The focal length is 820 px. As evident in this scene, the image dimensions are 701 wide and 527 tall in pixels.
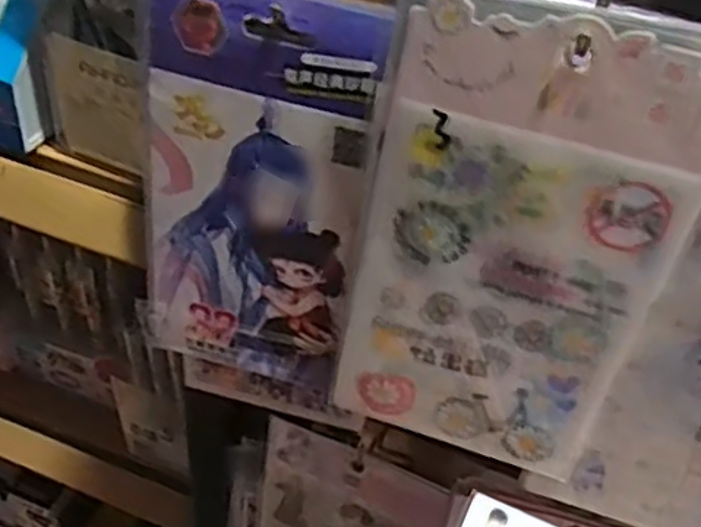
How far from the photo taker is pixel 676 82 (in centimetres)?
23.9

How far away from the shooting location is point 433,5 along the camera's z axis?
0.803ft

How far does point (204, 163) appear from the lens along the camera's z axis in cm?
30.7

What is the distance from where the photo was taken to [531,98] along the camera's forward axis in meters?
0.251

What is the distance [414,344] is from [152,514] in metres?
0.621

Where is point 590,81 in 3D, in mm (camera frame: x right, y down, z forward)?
(68, -51, 243)

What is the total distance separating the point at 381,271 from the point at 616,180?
8.8 cm

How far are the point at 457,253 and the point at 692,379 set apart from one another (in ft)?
0.309

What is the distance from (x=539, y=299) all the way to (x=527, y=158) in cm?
5.5

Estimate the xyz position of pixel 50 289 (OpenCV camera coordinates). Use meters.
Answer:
(-0.197, 0.017, 0.534)

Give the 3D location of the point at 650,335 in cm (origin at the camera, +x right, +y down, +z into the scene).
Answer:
(10.4, 2.5, 28.9)

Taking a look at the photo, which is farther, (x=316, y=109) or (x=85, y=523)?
(x=85, y=523)

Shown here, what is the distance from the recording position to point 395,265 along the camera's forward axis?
11.81 inches

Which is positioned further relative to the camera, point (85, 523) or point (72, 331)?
point (85, 523)

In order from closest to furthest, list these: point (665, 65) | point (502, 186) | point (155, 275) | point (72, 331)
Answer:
point (665, 65), point (502, 186), point (155, 275), point (72, 331)

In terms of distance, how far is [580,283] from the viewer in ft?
0.926

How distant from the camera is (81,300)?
1.752 ft

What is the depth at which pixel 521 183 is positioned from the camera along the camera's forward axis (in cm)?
26.7

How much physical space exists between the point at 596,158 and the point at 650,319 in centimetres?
6.5

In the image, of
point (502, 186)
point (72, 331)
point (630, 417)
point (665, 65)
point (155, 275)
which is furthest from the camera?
point (72, 331)

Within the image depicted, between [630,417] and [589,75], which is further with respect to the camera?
[630,417]

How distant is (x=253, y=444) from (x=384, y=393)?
0.131 metres

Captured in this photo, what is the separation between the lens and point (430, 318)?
0.309 metres
